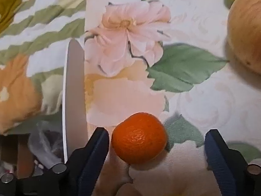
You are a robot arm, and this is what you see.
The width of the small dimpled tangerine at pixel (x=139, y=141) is 3.5 centimetres.
